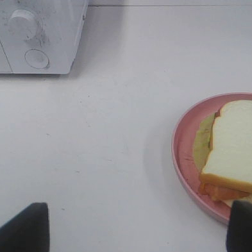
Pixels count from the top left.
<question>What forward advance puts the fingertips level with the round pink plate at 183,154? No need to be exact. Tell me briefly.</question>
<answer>0.29 metres ahead.</answer>
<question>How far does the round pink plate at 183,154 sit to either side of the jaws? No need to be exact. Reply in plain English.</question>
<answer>Roughly 0.07 metres to the right for the round pink plate at 183,154.</answer>
